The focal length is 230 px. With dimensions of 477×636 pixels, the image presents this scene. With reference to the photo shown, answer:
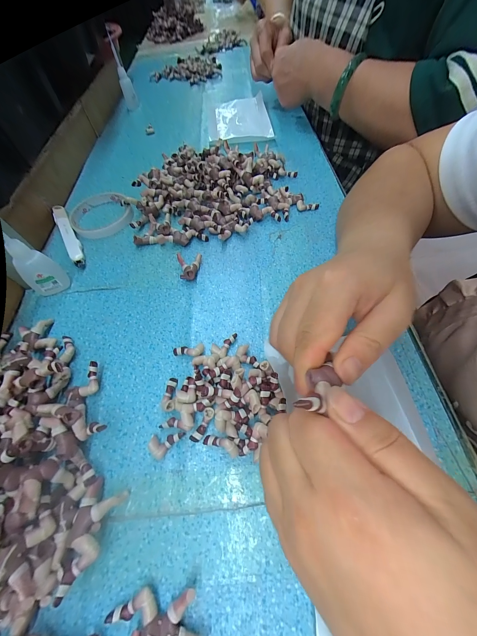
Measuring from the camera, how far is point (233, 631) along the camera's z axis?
0.14 metres

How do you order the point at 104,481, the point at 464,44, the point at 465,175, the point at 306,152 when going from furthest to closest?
the point at 306,152, the point at 464,44, the point at 465,175, the point at 104,481

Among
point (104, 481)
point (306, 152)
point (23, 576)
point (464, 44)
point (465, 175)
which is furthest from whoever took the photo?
point (306, 152)

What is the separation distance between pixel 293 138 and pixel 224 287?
0.34m

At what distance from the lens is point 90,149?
0.45 meters

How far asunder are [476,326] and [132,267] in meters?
0.35

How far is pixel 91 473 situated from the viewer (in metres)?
0.17

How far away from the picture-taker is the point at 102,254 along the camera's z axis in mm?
301

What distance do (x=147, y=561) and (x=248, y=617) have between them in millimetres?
70

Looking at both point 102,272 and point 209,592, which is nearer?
point 209,592

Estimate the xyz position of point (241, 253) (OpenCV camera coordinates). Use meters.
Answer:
(0.004, -0.079, 0.287)

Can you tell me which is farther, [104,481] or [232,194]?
[232,194]

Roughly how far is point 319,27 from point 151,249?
427mm

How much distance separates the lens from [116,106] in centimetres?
53.9

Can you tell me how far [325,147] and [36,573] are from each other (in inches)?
26.50

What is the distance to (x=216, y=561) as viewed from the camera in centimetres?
15.3

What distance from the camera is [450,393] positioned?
199 millimetres

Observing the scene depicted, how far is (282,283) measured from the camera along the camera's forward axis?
0.854ft

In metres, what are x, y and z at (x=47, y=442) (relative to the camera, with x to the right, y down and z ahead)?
(-0.144, 0.094, 0.177)

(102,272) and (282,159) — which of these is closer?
(102,272)

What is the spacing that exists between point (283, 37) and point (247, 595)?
2.324 ft

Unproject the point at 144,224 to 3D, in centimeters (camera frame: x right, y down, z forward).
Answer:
(-12.9, -12.9, 32.3)

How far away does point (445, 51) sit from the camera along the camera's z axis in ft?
0.89
